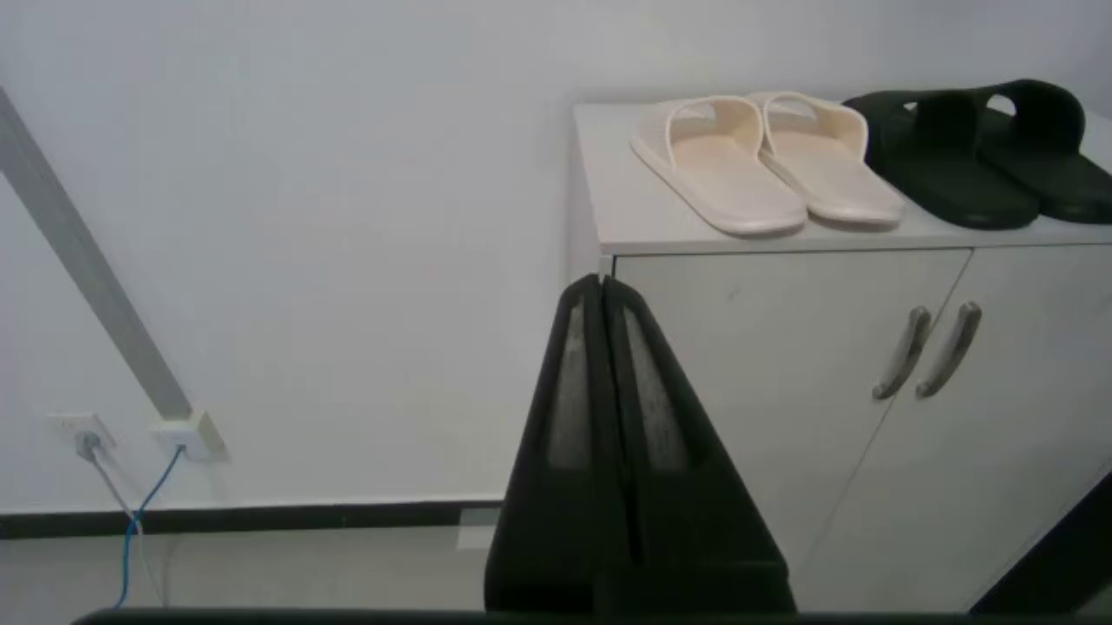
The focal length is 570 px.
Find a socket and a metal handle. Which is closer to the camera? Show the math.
Socket: pixel (195, 434), depth ≈ 68.0 cm
Metal handle: pixel (932, 384), depth ≈ 38.3 cm
Comparison: 38.3 < 68.0
Closer to the camera: metal handle
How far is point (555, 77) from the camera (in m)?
0.48
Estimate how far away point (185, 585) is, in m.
0.78
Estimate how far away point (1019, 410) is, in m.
0.42
